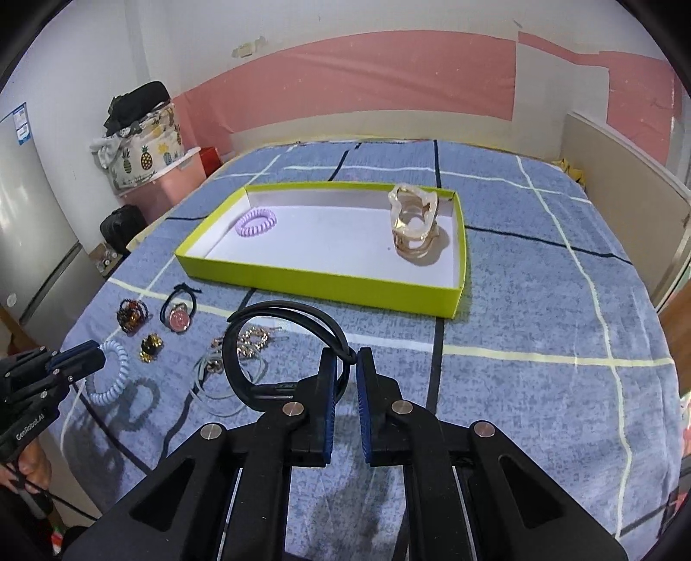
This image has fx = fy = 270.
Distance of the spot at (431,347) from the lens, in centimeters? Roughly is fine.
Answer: 17 centimeters.
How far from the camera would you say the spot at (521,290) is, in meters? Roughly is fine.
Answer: 0.20 meters.
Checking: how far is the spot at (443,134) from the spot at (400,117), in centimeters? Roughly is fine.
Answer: 24 centimeters.
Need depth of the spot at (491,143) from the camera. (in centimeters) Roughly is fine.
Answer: 107 centimeters.
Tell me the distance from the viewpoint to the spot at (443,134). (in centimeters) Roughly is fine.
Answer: 115 centimeters.
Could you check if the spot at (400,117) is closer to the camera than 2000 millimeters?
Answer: Yep.
